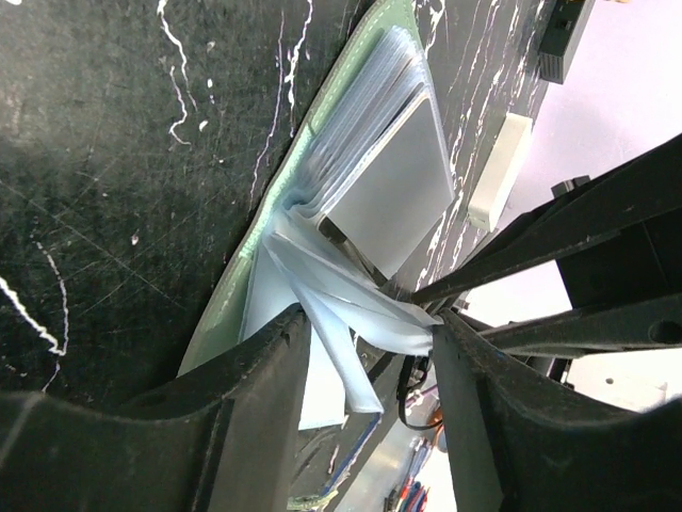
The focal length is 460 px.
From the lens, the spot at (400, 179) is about six inches away.
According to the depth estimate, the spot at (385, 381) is sixteen inches from the camera.
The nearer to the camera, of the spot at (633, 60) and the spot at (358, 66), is the spot at (358, 66).
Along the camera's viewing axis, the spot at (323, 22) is five inches out.
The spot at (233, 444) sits three inches from the camera.
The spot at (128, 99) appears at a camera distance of three inches.
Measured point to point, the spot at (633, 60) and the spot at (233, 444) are twenty-seven inches apart.
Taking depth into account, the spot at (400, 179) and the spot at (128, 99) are four inches apart.
